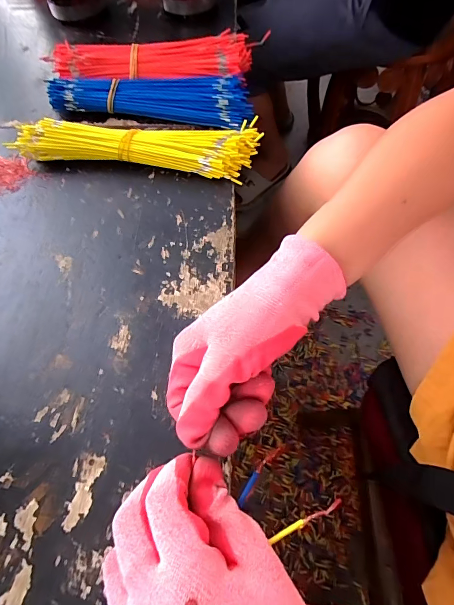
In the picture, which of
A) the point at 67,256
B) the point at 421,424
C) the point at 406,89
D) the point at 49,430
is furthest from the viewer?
the point at 406,89

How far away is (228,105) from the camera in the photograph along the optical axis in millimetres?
418

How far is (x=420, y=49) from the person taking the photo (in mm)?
734

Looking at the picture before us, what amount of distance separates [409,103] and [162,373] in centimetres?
95.7

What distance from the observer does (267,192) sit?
1.048 m

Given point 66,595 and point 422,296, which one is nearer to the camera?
point 66,595

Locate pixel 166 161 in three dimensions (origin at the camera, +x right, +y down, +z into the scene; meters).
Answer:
(-0.066, -0.153, 0.386)

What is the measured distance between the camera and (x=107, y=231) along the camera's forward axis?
1.211ft

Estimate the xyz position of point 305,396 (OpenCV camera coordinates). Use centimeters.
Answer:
(16.9, 19.9, 84.2)

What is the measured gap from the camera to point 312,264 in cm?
23.0

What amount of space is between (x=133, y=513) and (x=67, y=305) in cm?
19.8

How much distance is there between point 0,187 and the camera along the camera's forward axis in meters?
0.395

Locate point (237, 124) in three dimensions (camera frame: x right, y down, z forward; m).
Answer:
(0.012, -0.213, 0.423)

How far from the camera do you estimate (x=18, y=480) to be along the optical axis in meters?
0.278

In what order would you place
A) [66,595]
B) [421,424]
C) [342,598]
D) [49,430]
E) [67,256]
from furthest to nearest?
[342,598] > [421,424] > [67,256] > [49,430] > [66,595]

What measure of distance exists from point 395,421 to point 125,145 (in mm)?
450

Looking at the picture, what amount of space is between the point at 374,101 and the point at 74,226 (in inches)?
45.84

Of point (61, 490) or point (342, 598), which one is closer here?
point (61, 490)

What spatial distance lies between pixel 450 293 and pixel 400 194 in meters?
0.164

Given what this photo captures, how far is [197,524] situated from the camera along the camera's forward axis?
0.188m

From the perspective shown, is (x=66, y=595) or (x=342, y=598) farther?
(x=342, y=598)

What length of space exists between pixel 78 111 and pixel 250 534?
0.465m

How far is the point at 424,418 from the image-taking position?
406 mm
